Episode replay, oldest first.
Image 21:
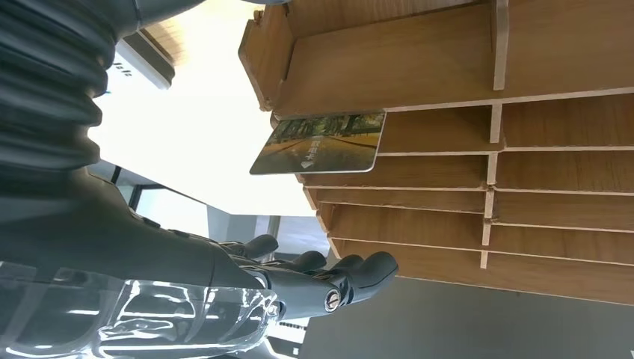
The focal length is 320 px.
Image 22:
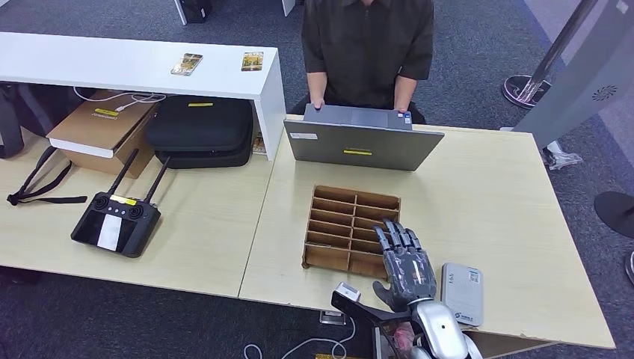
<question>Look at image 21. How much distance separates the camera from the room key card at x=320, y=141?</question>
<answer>13.2 cm.</answer>
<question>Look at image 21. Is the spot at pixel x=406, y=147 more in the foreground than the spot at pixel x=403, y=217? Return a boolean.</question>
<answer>True</answer>
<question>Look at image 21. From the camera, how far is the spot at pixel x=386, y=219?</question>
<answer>20.8 cm.</answer>
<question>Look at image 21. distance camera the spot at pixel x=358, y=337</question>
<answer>31.7 cm.</answer>
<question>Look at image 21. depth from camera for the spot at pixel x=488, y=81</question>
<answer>11.9 cm.</answer>
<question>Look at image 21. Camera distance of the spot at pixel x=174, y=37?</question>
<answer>23.4 cm.</answer>
